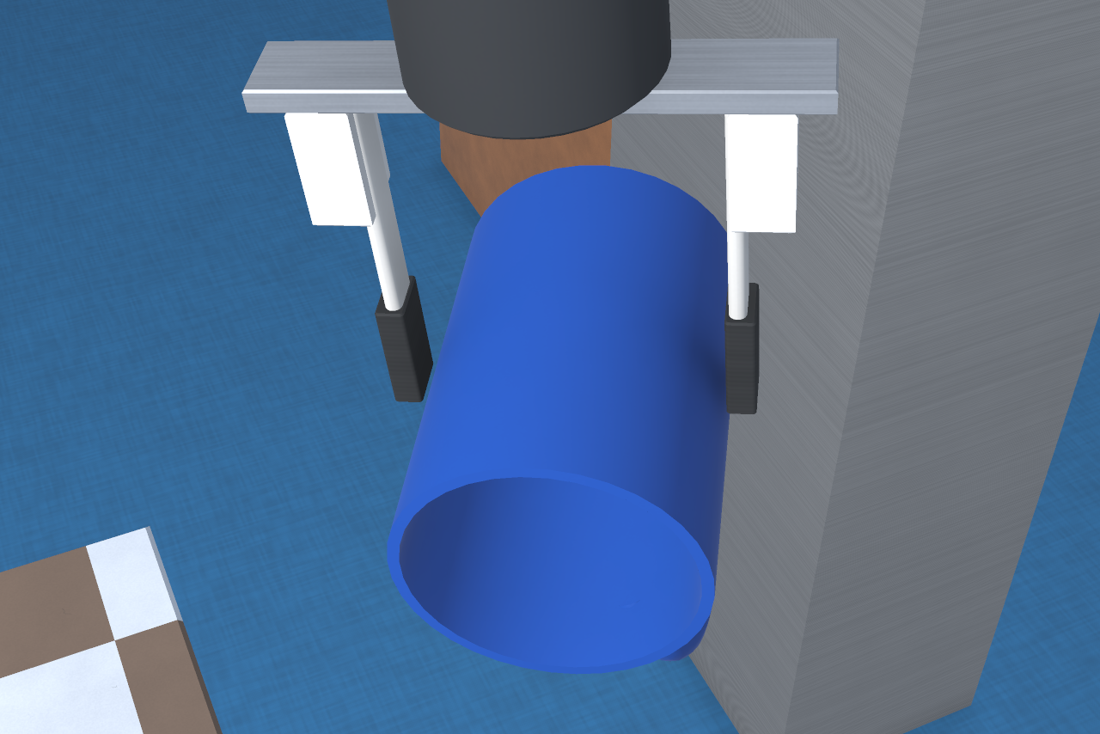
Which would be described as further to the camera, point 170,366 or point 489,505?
point 170,366

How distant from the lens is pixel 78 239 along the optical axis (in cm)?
203.1

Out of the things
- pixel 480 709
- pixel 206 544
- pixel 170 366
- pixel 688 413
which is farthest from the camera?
pixel 170 366

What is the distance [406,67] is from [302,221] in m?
1.787

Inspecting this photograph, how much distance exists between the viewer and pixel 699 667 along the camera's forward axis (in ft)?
4.944

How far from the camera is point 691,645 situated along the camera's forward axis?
408mm

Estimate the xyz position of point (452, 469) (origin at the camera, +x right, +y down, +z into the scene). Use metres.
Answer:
(-0.022, 0.023, 0.342)

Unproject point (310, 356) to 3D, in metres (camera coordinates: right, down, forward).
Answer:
(-0.293, -0.013, 1.861)

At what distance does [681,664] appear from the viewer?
1.521 metres

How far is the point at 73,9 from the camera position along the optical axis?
97.92 inches

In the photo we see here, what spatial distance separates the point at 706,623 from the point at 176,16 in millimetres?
2247

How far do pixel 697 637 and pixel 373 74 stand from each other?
0.179 meters

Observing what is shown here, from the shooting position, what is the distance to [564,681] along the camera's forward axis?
4.939ft

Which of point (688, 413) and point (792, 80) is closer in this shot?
point (792, 80)

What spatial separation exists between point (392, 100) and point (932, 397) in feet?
2.834

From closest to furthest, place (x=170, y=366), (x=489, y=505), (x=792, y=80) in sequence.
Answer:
(x=792, y=80), (x=489, y=505), (x=170, y=366)

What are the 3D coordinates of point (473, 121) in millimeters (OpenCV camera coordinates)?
(-15, -49, 303)

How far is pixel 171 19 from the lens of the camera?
8.094 feet

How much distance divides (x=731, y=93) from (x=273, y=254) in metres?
1.749

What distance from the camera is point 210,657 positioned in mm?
1523

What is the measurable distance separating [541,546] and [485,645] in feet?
0.123

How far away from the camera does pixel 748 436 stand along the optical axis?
125.2cm
